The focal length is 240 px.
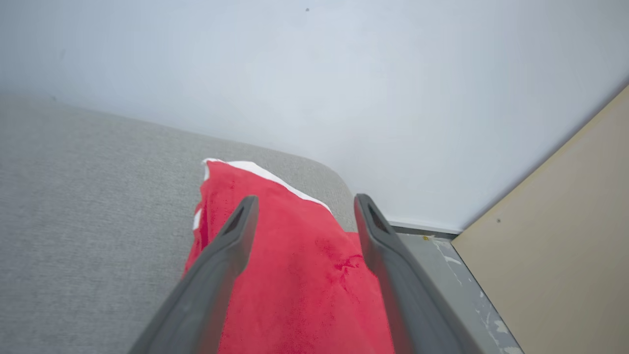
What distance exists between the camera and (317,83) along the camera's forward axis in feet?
1.68

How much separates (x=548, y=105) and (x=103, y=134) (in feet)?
3.32

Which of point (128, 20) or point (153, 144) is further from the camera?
point (128, 20)

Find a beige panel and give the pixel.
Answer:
(565, 235)

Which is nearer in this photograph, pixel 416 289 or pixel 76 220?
pixel 416 289

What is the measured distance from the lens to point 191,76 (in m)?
0.46

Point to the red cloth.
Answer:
[294, 276]

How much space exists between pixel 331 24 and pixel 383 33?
0.11 m

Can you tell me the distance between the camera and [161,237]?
0.21 metres

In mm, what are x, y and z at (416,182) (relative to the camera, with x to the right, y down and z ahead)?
(329, -41, 775)

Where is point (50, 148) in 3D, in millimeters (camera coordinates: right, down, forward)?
(-264, -46, 226)

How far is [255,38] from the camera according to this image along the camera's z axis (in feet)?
1.43

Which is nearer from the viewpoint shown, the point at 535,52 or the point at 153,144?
the point at 153,144

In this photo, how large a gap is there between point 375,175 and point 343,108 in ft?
0.81

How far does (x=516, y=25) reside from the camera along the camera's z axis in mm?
494

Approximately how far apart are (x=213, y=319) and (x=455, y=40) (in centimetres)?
65.7

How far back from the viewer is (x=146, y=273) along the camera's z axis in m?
0.19

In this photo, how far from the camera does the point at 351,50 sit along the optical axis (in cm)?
48.1

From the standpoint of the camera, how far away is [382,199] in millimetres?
804
